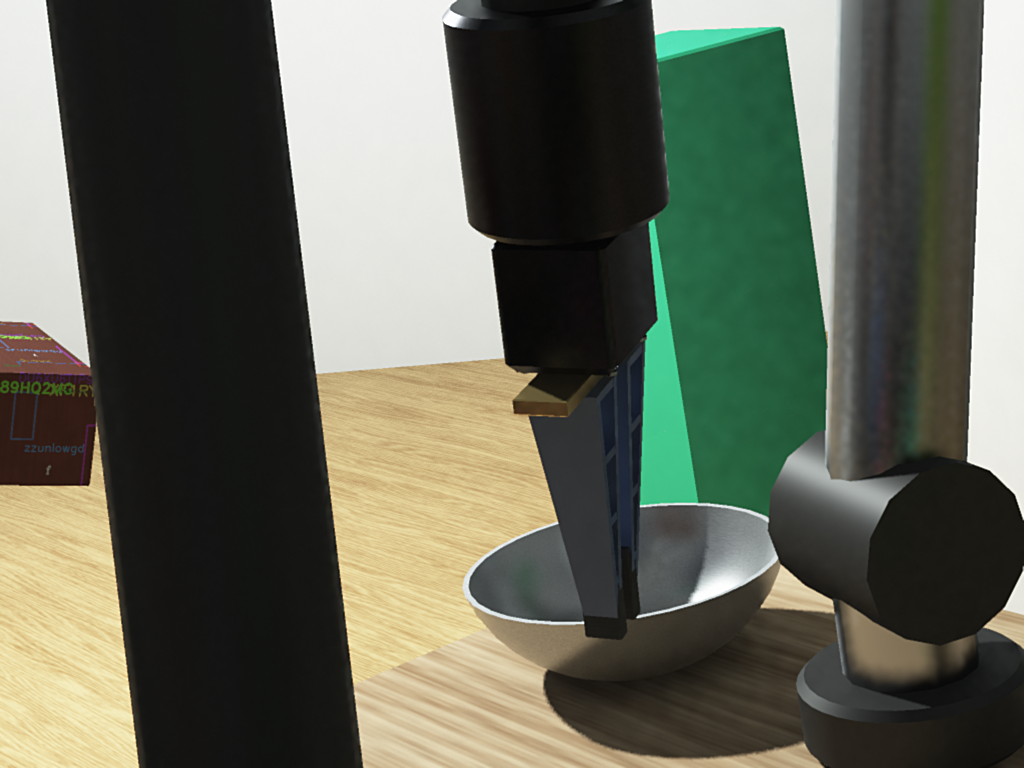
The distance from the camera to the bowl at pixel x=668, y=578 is 1.18 m.
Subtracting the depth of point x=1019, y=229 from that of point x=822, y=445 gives -0.96 m.
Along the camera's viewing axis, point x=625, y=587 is 0.81 m out.
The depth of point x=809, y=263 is 2.78 m.
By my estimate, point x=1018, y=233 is 1.93 m from the camera.
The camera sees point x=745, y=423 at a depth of 2.74 m.
